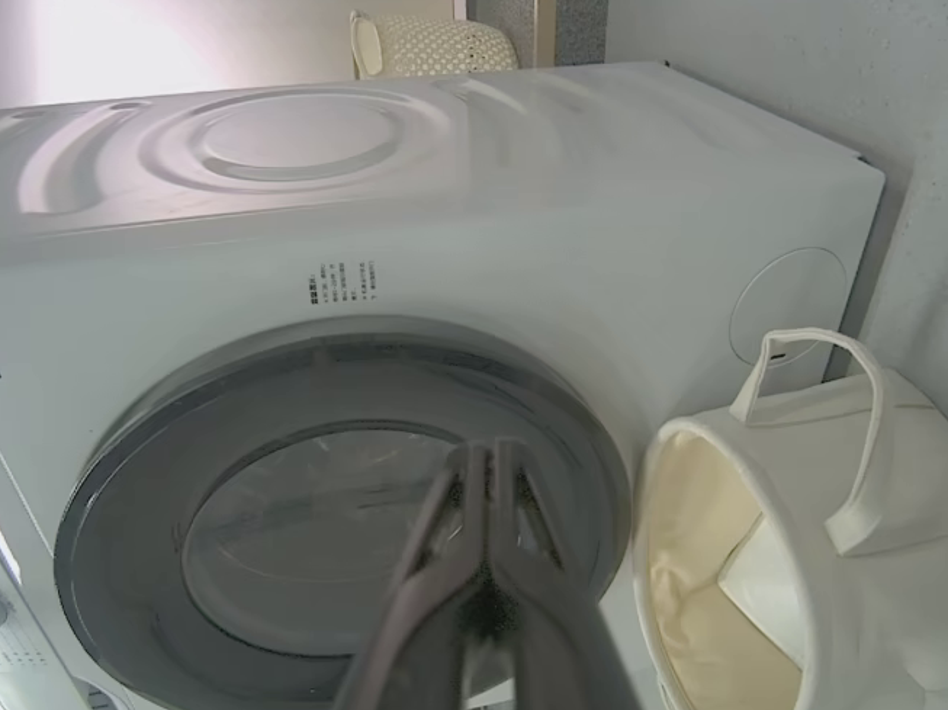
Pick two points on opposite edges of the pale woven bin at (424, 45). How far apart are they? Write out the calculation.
Actual size ≈ 25.0 cm
Edge pixels: (352, 45), (511, 45)
Size in the image = 511 − 352 = 159 px
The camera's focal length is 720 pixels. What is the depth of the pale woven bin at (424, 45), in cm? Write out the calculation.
Depth = focal length × actual size ÷ size in the image = 720 × 25.0 ÷ 159 = 113.2 cm
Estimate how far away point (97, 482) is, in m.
0.498
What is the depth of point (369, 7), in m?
1.256
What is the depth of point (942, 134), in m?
0.538
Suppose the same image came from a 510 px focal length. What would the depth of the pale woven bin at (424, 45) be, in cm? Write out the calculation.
Depth = focal length × actual size ÷ size in the image = 510 × 25.0 ÷ 159 = 80.2 cm
